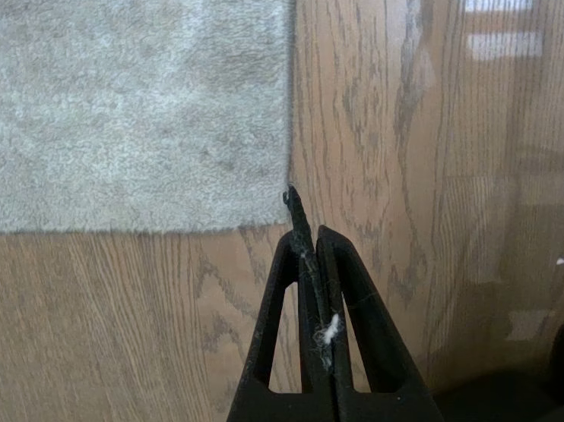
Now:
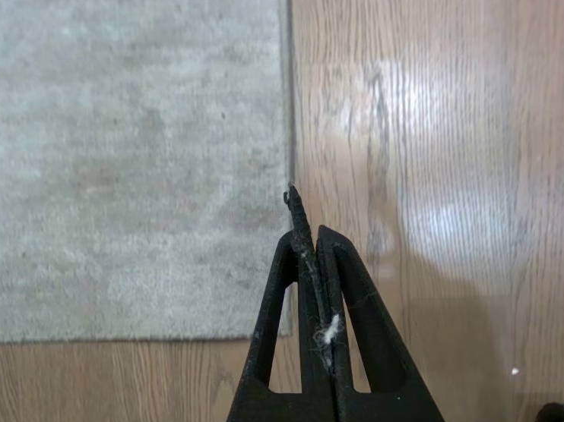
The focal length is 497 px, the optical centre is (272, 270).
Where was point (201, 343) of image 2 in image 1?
[176, 235]
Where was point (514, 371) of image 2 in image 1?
[560, 261]
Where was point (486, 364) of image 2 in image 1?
[527, 254]
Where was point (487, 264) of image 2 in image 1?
[557, 130]
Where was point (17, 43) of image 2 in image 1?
out of view
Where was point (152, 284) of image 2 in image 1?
[103, 163]
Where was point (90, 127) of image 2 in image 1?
out of view
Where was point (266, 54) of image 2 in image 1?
out of view
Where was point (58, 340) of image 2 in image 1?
out of view
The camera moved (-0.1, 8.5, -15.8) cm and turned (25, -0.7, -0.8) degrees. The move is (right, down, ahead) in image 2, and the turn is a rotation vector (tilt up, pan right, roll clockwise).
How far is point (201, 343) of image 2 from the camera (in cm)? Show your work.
In image 1: (176, 235)
Lens distortion: small
Corrected for the turn = (176, 235) rotated by (-25, 0.7, 0.8) degrees = (175, 459)
Shift in y = 459 − 343 = 116 px
Pixels from centre = 459 − 270 = 189 px
Depth = (focal length × move down − pixels from centre × move ahead) / shift = (497 × 8.5 − 189 × (-15.8)) / 116 = (4224.5 − (-2986.2)) / 116 = 7210.7 / 116 = 62.2 cm
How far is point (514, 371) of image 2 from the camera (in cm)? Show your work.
In image 1: (560, 261)
Lens distortion: small
Corrected for the turn = (560, 261) rotated by (-25, 0.7, 0.8) degrees = (595, 497)
Shift in y = 497 − 371 = 126 px
Pixels from centre = 497 − 270 = 227 px
Depth = (focal length × move down − pixels from centre × move ahead) / shift = (497 × 8.5 − 227 × (-15.8)) / 126 = (4224.5 − (-3586.6)) / 126 = 7811.1 / 126 = 62.0 cm
